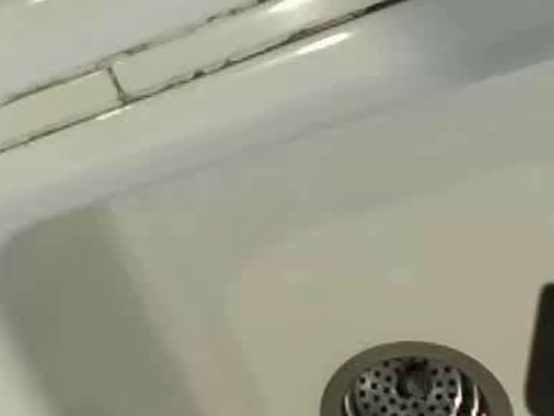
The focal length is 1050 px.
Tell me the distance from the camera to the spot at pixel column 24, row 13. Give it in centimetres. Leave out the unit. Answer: 38.3
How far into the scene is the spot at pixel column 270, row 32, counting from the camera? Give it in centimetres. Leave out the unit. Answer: 38.2
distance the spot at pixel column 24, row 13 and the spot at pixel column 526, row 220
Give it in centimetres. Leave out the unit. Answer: 34.5
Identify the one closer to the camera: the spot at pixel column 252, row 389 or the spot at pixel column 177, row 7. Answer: spot at pixel column 177, row 7
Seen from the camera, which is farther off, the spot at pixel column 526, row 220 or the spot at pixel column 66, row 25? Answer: spot at pixel column 526, row 220
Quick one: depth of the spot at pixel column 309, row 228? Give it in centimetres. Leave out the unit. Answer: 63.8
